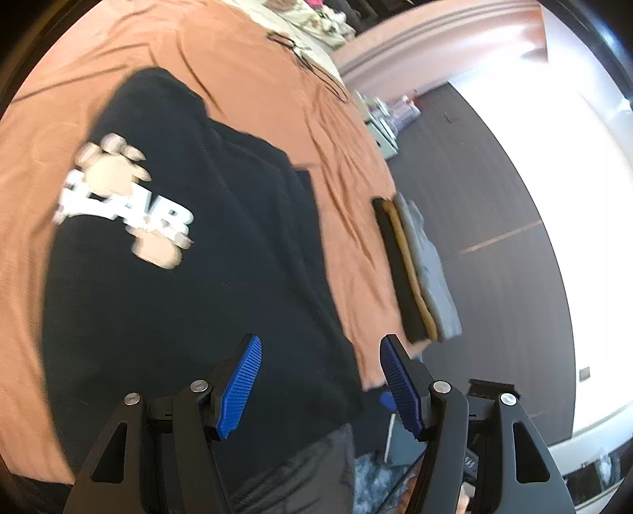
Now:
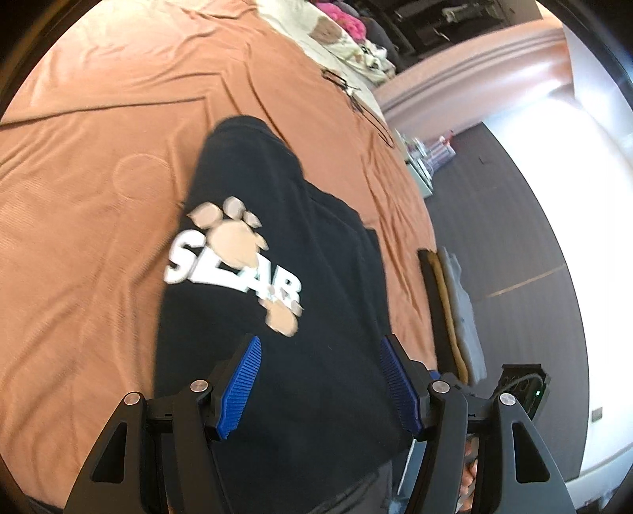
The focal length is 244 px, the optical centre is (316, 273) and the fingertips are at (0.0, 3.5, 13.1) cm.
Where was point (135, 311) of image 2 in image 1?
[31, 257]
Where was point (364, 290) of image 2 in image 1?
[285, 227]
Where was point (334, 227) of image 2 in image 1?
[249, 164]
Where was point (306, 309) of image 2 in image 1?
[197, 242]
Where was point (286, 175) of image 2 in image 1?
[186, 114]
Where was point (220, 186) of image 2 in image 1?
[107, 129]
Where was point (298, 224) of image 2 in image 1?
[196, 159]
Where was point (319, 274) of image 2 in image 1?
[221, 208]
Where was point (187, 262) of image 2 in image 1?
[67, 201]
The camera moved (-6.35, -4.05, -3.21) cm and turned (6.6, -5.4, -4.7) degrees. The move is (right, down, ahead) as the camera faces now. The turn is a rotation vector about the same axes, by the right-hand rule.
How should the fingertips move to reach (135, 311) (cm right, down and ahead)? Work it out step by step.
Match in image 1: (31, 257)
Lens distortion: too large to triangulate
Estimated depth ~ 12.2 cm
Right of the camera ~ -11.5 cm
Down from the camera ~ 2.4 cm
Offset = (right, down, depth) - fingertips = (-11.5, 2.4, 12.2) - (0.0, 3.5, 13.1) = (-11.5, -1.1, -0.9) cm
Is that point where the fingertips would close? no
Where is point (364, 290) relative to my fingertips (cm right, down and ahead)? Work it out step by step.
Match in image 1: (285, 227)
Lens distortion: small
Corrected for the turn = (285, 227) rotated by (-6.6, 5.4, 4.7) degrees = (311, 254)
Parallax in x = 311 - 364 = -53 px
Pixels from centre = 311 - 316 = -5 px
Depth = (focal length * move right - pixels from centre * move ahead) / parallax = (244 * (-6.35) - (-5) * (-3.21)) / (-53) = (-1549.4 - 16.05) / (-53) = -1565.45 / (-53) = 29.5 cm
Right of the camera = (x - centre x) * depth / focal length = (364 - 316) * 29.5 / 244 = 5.8 cm
Down from the camera = (y - centre y) * depth / focal length = (290 - 273) * 29.5 / 244 = 2.1 cm
Offset = (right, down, depth) - fingertips = (5.8, 2.1, 29.5) - (0.0, 3.5, 13.1) = (5.8, -1.4, 16.4) cm
Is that point where the fingertips would close? no
